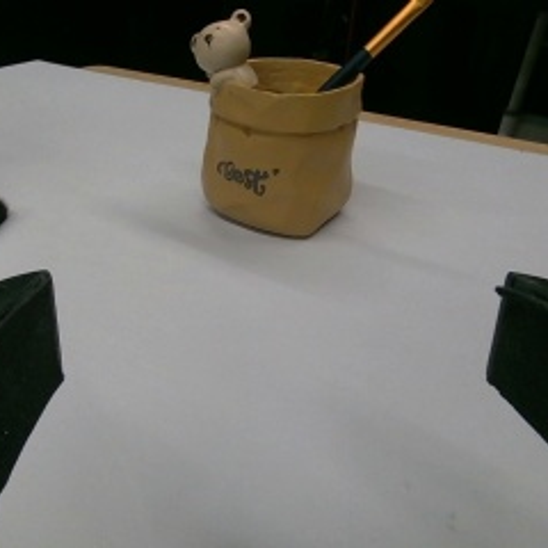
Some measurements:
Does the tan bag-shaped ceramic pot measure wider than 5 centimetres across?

Yep

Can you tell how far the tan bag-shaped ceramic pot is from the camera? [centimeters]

24.9 centimetres

